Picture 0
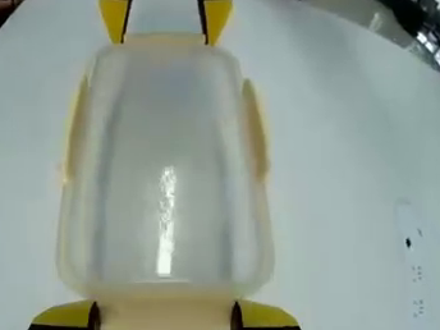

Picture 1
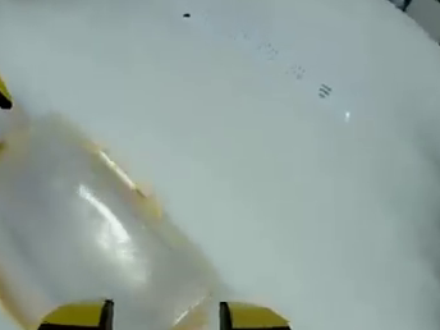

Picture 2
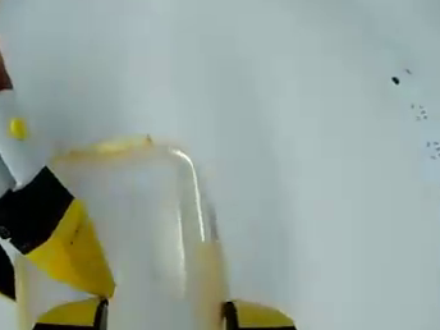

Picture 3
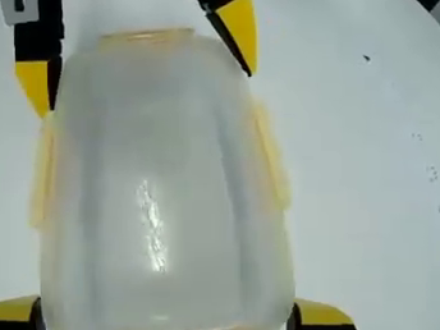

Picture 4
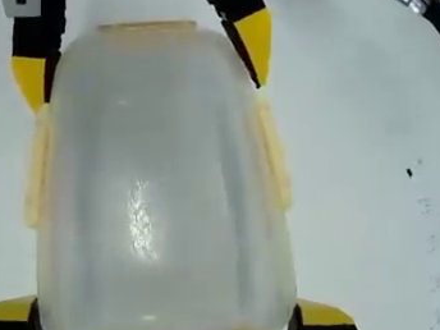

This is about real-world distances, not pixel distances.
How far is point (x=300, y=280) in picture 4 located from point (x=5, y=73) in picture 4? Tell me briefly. approx 31.6 centimeters
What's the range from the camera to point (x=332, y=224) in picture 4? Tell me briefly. Approximately 20.0 centimeters.
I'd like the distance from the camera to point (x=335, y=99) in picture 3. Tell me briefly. About 25.9 centimeters.
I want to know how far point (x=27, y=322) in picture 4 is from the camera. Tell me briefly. Its depth is about 6.3 centimeters.
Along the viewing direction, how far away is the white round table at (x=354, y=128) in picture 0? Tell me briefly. About 32.3 centimeters.
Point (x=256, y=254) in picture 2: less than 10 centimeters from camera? No
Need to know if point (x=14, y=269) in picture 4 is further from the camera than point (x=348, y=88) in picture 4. No
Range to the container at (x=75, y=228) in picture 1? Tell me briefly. 19.9 centimeters.
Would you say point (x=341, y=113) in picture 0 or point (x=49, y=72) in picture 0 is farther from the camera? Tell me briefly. That's point (x=341, y=113) in picture 0.
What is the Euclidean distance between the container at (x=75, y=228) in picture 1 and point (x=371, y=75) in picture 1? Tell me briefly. That's roughly 43.5 centimeters.
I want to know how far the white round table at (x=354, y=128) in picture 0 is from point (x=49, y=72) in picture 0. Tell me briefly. It comes to 38.2 centimeters.
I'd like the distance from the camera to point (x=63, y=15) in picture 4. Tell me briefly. About 10.7 centimeters.
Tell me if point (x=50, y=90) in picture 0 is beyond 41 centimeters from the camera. No
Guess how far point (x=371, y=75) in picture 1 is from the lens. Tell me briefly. About 35.6 centimeters from the camera.
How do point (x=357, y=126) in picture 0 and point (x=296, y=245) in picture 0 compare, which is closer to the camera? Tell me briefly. Closer: point (x=296, y=245) in picture 0
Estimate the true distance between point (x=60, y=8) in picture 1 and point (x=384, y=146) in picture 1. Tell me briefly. That's roughly 50.8 centimeters.
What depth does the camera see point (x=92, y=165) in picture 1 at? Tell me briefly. Point (x=92, y=165) in picture 1 sits about 22.5 centimeters away.
